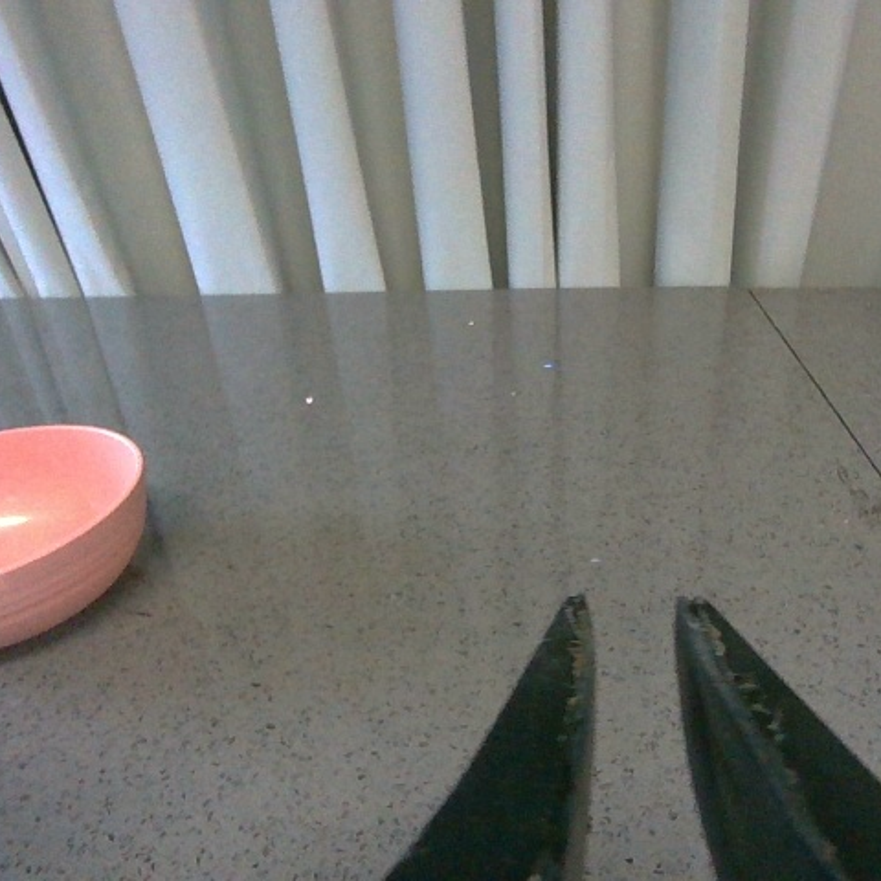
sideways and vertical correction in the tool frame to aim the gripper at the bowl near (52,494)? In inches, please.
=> 10.4 in to the left, 5.4 in down.
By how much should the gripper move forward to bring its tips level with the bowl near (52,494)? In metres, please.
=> 0.235 m.
